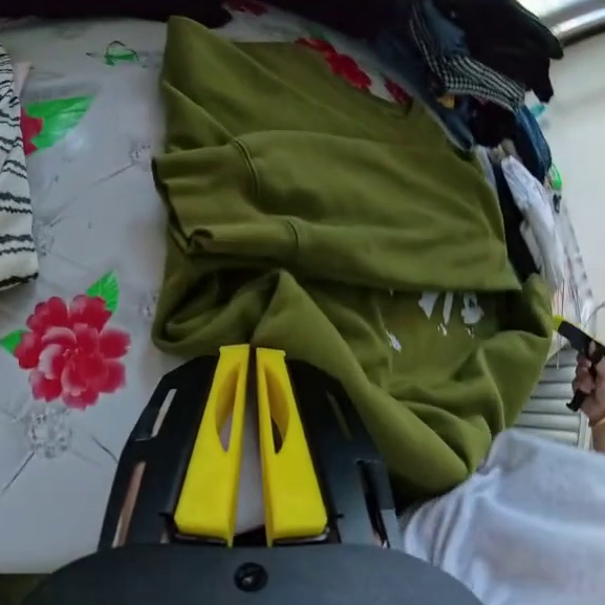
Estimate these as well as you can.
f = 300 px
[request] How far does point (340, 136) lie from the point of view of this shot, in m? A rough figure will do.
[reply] 0.33 meters.
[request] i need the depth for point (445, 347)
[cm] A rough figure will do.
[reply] 36 centimeters.
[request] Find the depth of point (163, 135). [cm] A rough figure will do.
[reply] 23 centimeters.
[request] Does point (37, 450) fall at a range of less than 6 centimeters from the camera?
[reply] No.
